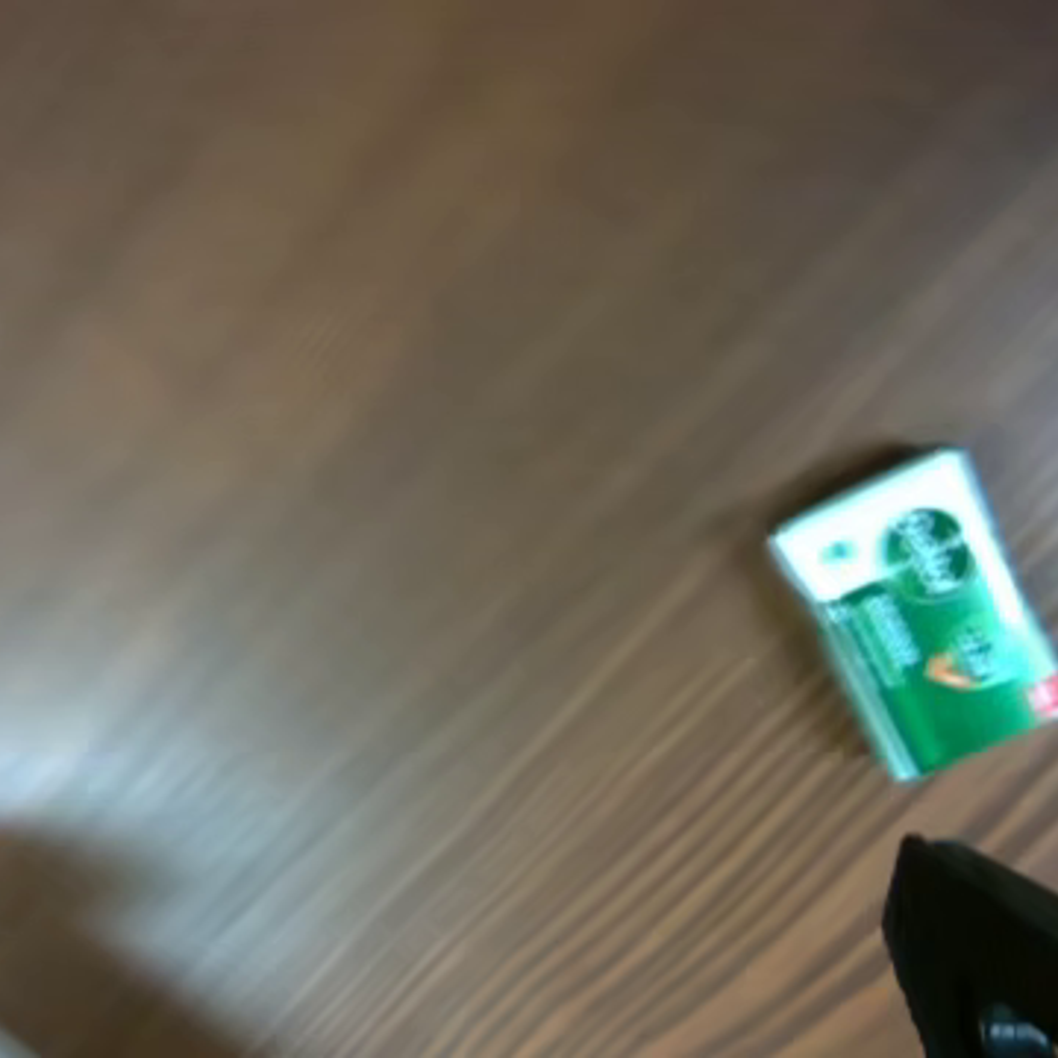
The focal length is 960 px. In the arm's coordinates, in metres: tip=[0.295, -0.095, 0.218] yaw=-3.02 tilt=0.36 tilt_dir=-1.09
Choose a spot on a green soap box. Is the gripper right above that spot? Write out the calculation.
Green soap box: pixel (891, 556)
Where the gripper would land: (547, 567)
Error right in the picture ≈ 0.102 m
Error up in the picture ≈ 0.010 m
Picture right, in the arm's axes = (cos(yaw), sin(yaw)) = (cos(-3.02), sin(-3.02)) = (-0.993, -0.121)
Picture up, in the arm's axes = (-sin(yaw), cos(yaw)) = (0.121, -0.993)
Move = error right * picture right + error up * picture up = 0.102 * (-0.993, -0.121) + 0.010 * (0.121, -0.993) = (-0.100, -0.022) m
Goal = tip + move = (0.295, -0.095) + (-0.100, -0.022) = (0.195, -0.117) m
Distance to move = sqrt((-0.100)^2 + (-0.022)^2) = 0.102 m
Lined up (within 0.02 m)? 0.102 >= 0.02, so no
